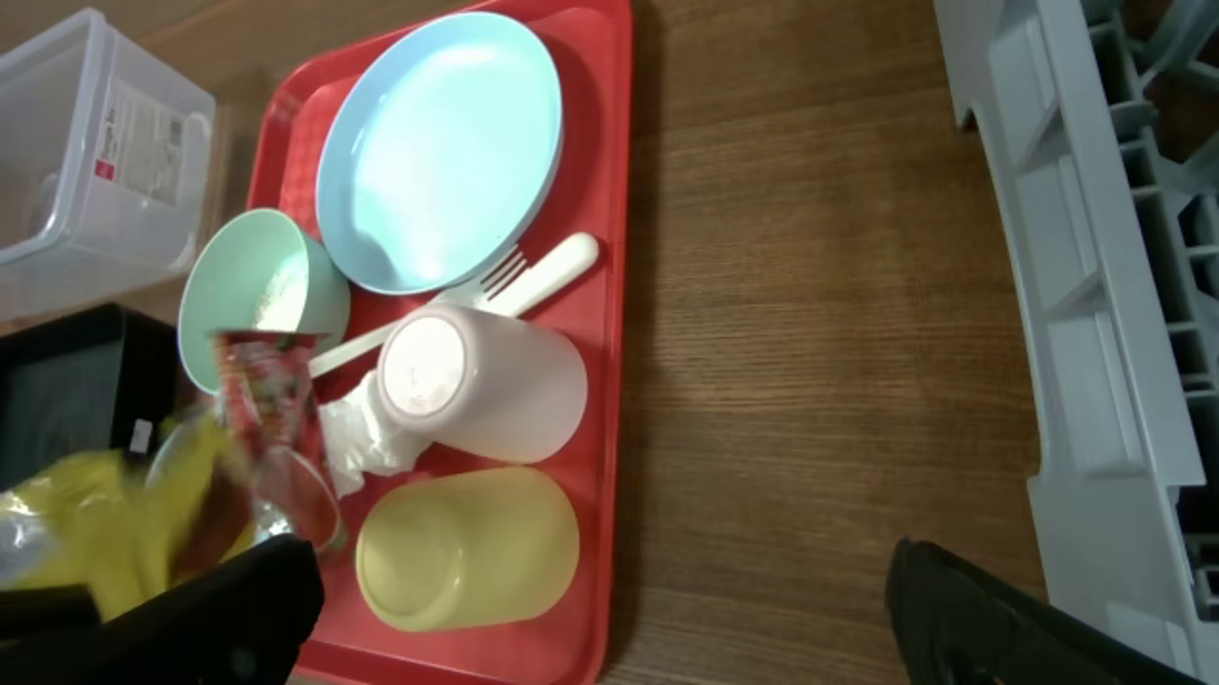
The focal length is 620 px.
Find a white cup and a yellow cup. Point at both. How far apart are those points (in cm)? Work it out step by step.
White cup: at (480, 373), depth ≈ 24.9 cm
Yellow cup: at (467, 548), depth ≈ 23.7 cm
Difference in the image plane ≈ 6.7 cm
Depth difference = 24.9 - 23.7 = 1.2 cm
Distance = √(difference in the image plane² + depth difference²) = √(6.7² + 1.2²) = 6.8 cm
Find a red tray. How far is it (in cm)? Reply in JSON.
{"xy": [543, 649], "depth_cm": 29.9}
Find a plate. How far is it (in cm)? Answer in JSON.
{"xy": [439, 168], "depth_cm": 39.4}
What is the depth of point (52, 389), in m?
0.528
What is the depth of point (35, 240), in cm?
40.3
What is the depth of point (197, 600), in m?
0.068
